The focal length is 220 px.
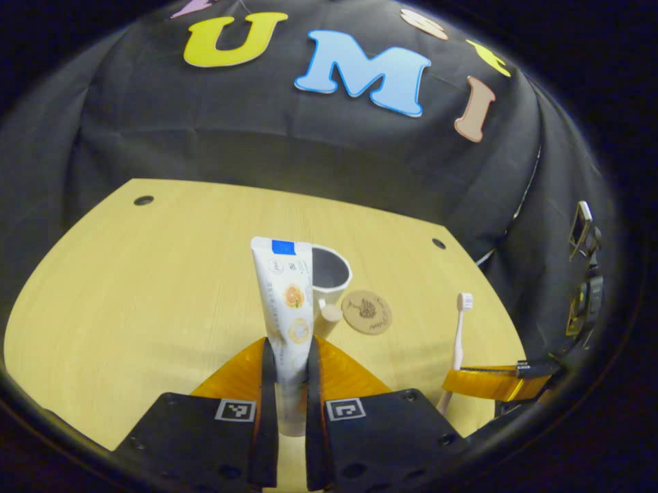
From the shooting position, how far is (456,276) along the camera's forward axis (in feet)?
1.80

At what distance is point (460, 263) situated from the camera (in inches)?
24.13

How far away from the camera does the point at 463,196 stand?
2.130ft

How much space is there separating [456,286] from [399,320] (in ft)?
0.88

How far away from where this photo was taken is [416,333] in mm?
353

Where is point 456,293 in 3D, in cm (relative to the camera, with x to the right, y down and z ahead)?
(34.1, 13.3, 49.3)

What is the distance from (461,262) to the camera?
2.026ft

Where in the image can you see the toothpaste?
(284, 301)

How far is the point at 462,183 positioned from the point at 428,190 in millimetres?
134

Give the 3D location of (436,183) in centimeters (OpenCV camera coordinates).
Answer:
(37.3, -23.9, 65.5)

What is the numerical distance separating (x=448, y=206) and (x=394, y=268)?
42.1cm

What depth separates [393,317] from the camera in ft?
1.20

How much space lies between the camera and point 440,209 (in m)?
0.71

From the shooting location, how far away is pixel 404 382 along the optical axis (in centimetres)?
26.6
